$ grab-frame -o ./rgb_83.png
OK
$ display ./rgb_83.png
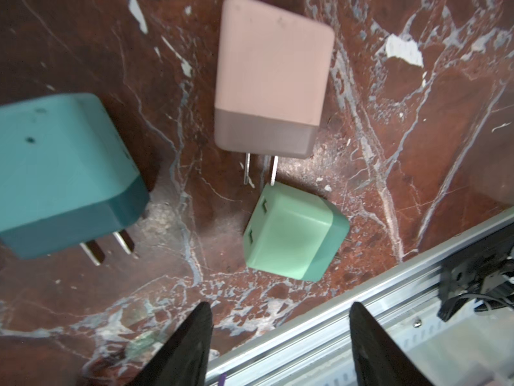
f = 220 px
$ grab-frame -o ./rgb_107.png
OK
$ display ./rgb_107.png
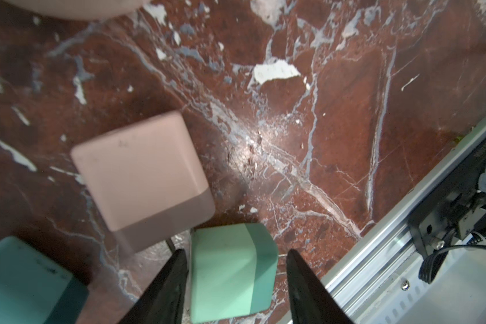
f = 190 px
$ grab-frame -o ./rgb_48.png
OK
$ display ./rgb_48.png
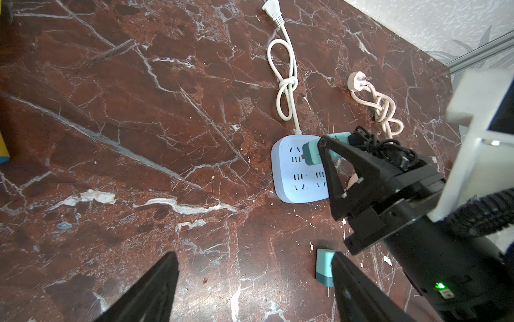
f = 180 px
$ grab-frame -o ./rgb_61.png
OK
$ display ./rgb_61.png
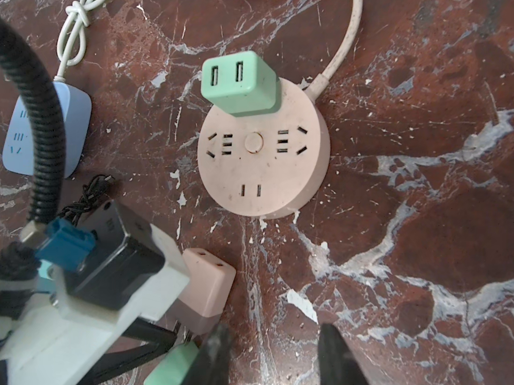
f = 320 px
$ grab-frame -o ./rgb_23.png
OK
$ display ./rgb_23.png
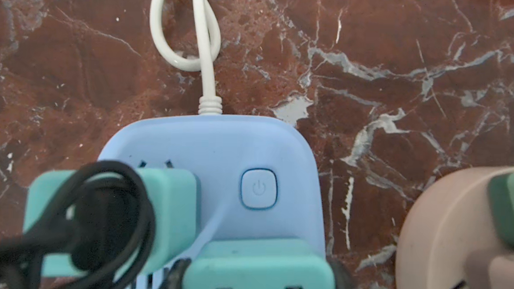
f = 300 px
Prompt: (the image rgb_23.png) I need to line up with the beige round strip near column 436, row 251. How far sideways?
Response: Right 0.075 metres.

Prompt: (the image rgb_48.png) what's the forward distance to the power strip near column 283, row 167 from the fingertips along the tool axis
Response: 0.169 metres.

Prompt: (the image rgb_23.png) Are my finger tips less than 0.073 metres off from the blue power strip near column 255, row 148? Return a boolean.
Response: True

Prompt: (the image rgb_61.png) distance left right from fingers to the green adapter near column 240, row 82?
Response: Left 0.016 metres.

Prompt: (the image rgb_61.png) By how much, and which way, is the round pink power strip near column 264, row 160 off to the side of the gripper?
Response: Left 0.001 metres.

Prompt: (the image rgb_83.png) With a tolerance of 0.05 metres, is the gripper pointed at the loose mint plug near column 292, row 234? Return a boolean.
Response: True

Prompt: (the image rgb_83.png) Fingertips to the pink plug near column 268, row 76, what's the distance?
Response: 0.091 metres.

